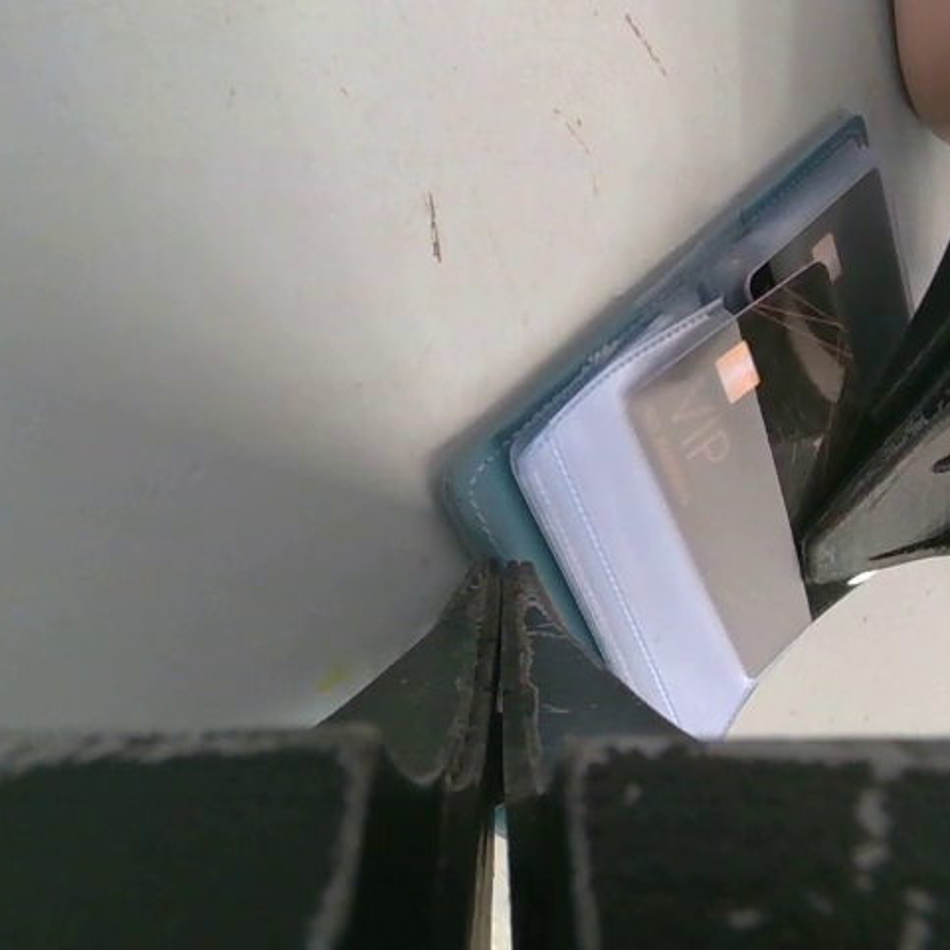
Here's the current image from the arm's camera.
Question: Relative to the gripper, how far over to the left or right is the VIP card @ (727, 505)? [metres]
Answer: 0.048 m right

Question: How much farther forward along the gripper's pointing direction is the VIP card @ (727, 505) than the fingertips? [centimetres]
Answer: 3.0 cm

